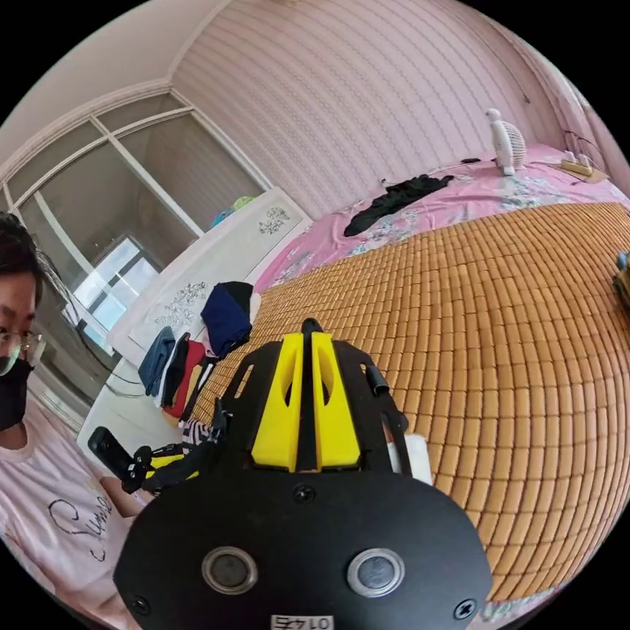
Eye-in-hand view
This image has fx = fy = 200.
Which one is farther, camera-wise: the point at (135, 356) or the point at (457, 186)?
the point at (135, 356)

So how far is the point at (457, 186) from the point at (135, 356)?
209.4 cm

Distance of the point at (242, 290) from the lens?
110.1 cm

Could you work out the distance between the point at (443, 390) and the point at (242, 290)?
105.6 cm

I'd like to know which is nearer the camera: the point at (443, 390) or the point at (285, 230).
the point at (443, 390)

